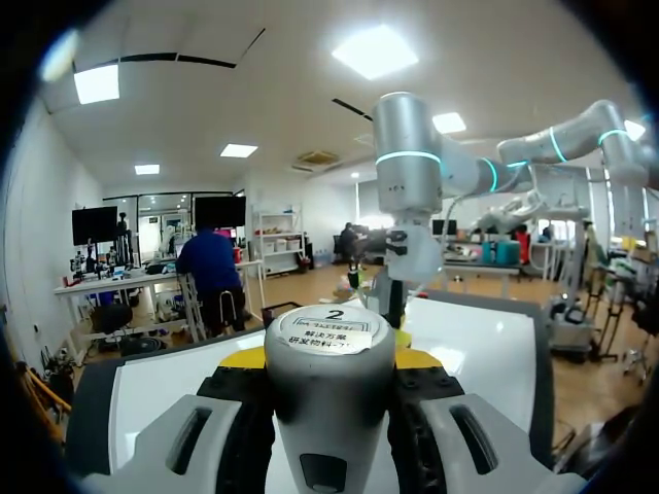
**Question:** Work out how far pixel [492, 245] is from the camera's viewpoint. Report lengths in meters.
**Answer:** 1.29 m

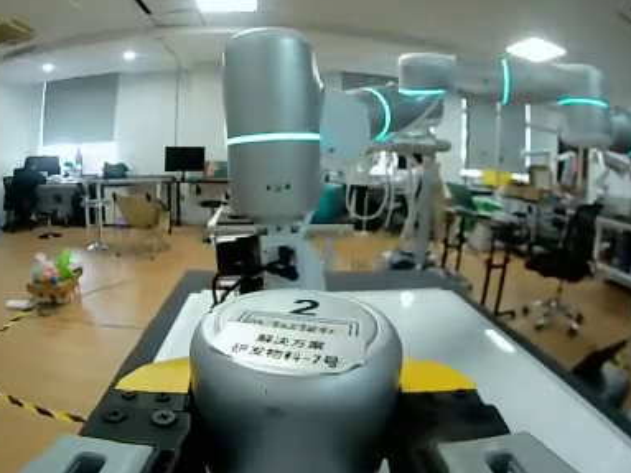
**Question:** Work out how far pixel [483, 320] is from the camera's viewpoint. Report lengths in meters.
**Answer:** 0.63 m

